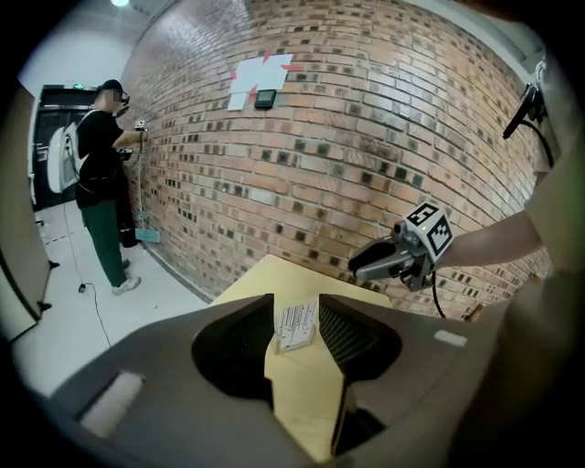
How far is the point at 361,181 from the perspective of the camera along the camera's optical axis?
18.20 inches

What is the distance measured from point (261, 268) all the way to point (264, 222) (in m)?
0.21

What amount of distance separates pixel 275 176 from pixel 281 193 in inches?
2.85

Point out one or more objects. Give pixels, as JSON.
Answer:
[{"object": "person", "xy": [101, 175]}]

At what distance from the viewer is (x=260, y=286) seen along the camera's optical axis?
1.479ft

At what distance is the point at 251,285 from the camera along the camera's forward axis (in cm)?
44.2

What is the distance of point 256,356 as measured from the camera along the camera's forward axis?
68 millimetres

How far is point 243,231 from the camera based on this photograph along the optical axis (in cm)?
67.1

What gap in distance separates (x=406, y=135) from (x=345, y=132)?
23.5 cm

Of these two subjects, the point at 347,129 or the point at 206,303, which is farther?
the point at 206,303

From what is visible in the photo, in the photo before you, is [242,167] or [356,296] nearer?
[356,296]

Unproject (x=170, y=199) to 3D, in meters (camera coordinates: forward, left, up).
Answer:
(0.784, 0.887, 0.228)

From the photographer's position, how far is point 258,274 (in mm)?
501

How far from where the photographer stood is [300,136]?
471 millimetres

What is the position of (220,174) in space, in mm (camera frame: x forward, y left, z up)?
(613, 365, 286)

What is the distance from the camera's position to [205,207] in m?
0.70

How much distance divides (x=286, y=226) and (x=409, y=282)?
18.89 inches

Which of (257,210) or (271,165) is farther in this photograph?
(257,210)
